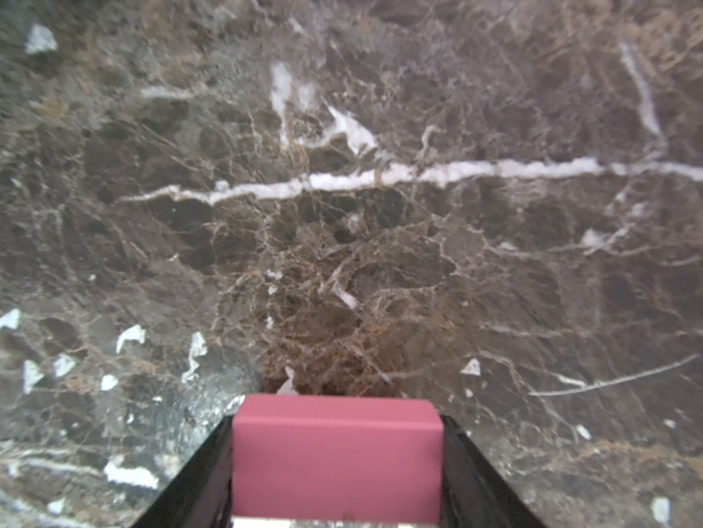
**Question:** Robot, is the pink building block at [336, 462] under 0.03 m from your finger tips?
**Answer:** Yes

